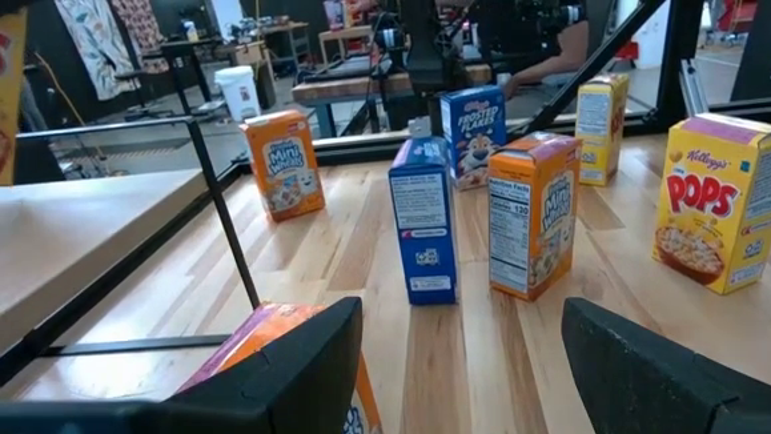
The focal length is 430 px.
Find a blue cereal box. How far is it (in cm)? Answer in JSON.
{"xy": [474, 105], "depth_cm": 53.9}
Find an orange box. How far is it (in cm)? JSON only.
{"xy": [276, 132], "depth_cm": 52.0}
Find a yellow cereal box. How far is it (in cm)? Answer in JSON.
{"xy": [733, 155], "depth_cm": 30.0}
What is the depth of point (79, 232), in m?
0.209
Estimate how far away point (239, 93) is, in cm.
519.8
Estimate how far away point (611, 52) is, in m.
0.655
